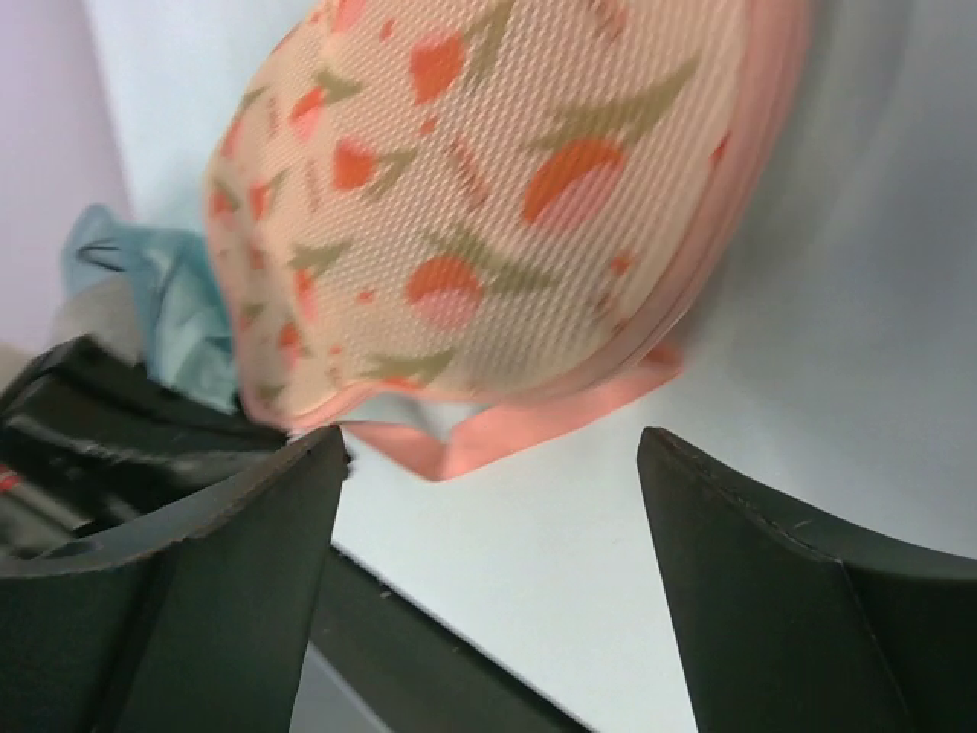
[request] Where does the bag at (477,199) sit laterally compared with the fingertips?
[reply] left by 3 mm
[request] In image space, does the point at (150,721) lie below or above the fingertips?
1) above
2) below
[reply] 2) below
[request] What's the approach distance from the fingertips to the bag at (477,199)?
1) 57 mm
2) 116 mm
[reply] 1) 57 mm
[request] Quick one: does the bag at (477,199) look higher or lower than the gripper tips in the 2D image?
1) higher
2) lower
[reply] 1) higher
